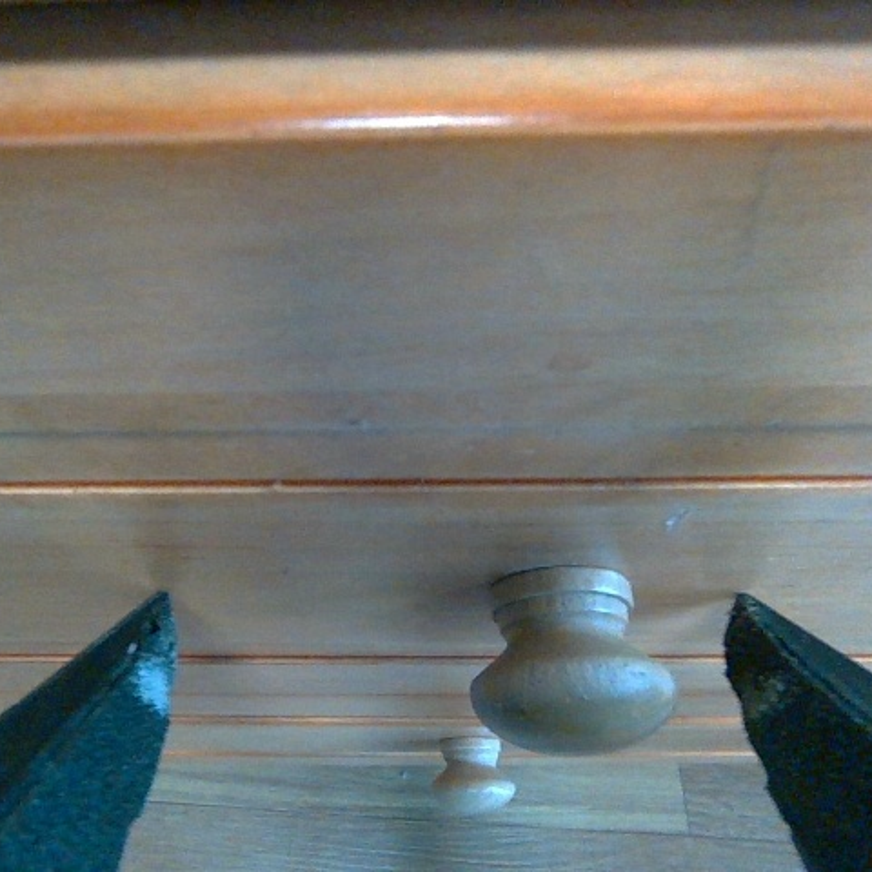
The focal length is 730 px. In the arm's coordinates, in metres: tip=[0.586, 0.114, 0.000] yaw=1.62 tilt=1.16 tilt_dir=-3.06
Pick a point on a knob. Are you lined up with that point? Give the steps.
Knob: pixel (569, 689)
Where the gripper would land, going straight down: (435, 607)
Gap right in the image ≈ 0.015 m
Gap up in the image ≈ -0.015 m
Image right, in the arm's axes = (cos(yaw), sin(yaw)) = (cos(1.62), sin(1.62)) = (-0.049, 0.999)
Image up, in the arm's axes = (-sin(yaw), cos(yaw)) = (-0.999, -0.049)
Move = gap right * image right + gap up * image up = 0.015 * (-0.049, 0.999) + (-0.015) * (-0.999, -0.049) = (0.014, 0.016) m
New position = tip + move = (0.586, 0.114) + (0.014, 0.016) = (0.600, 0.130) m
Distance to move = sqrt(0.014^2 + 0.016^2) = 0.021 m
Lined up (within 0.02 m)? 0.021 >= 0.02, so no
